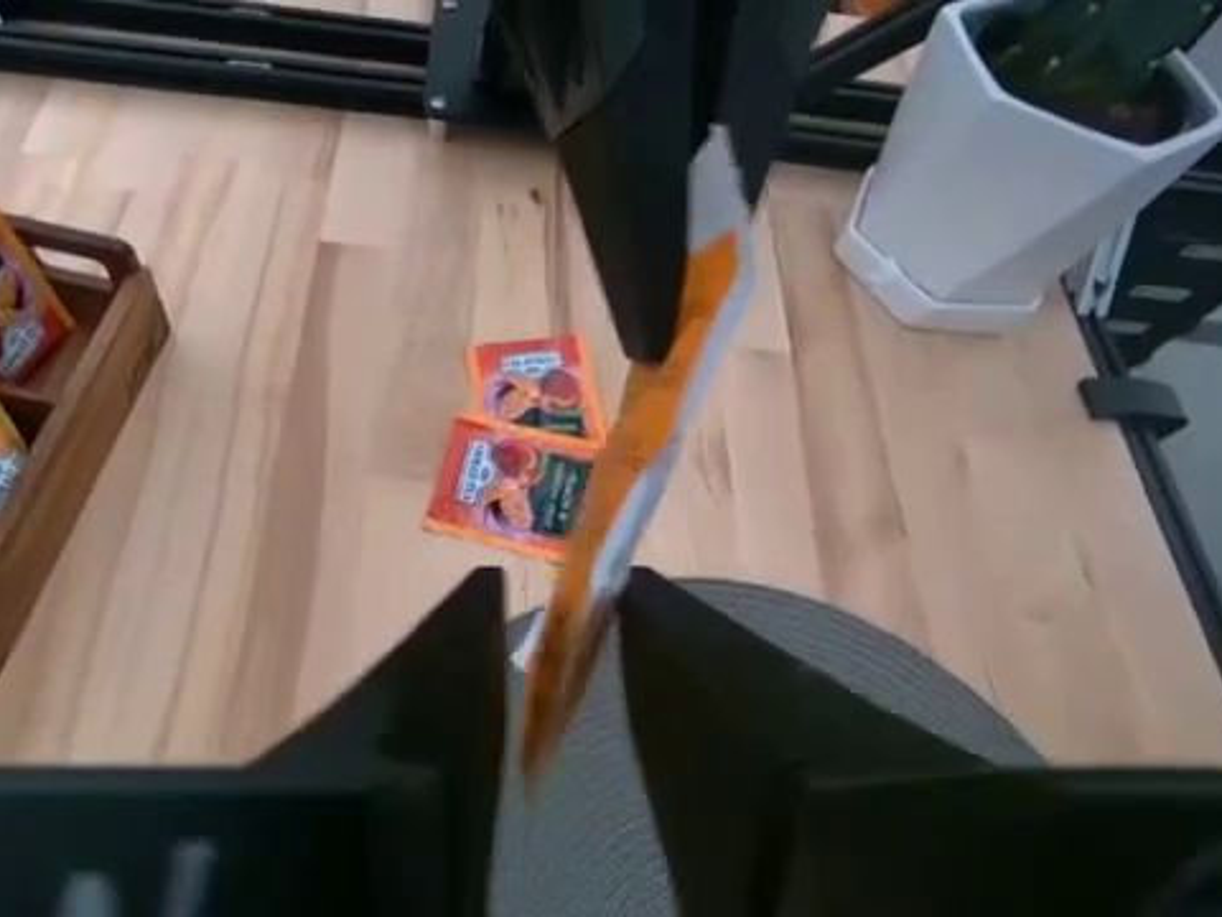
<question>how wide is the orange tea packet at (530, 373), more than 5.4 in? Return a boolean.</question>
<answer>false</answer>
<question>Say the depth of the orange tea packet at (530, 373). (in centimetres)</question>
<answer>44.4</answer>
